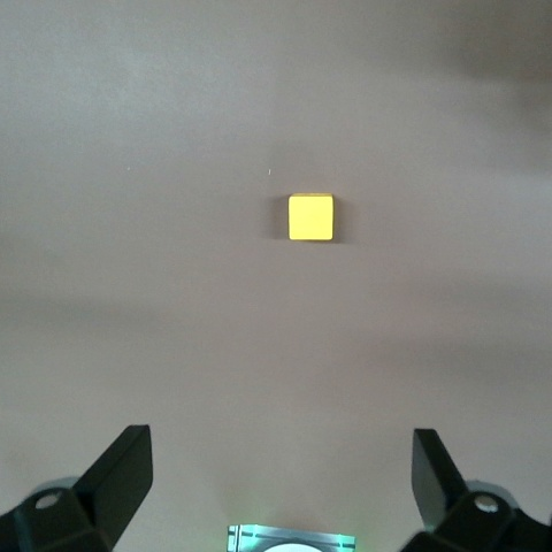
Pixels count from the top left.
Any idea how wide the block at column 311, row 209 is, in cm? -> ~4.9 centimetres.
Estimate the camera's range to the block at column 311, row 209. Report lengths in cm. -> ~49.9 centimetres.
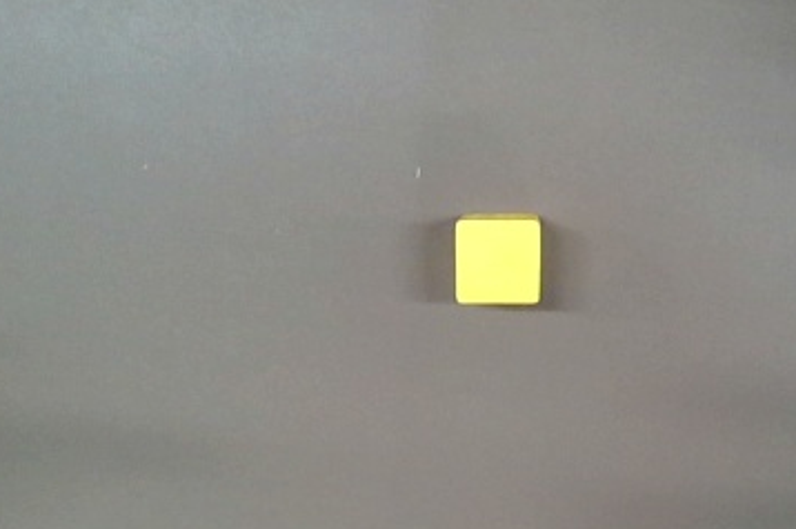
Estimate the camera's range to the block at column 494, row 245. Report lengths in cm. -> ~49.9 centimetres.
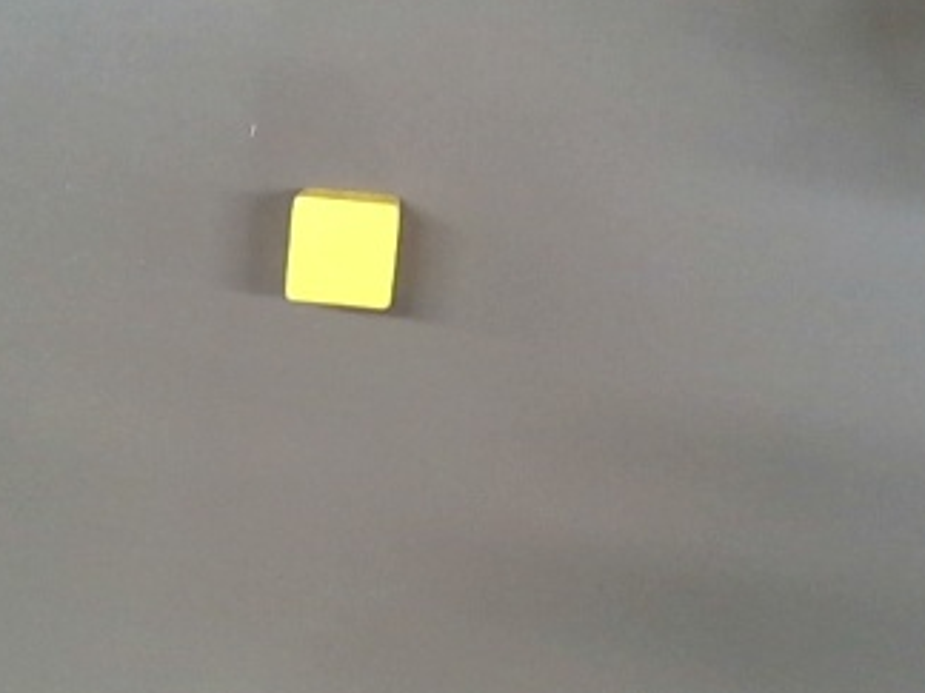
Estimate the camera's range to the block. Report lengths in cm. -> ~50.8 centimetres.
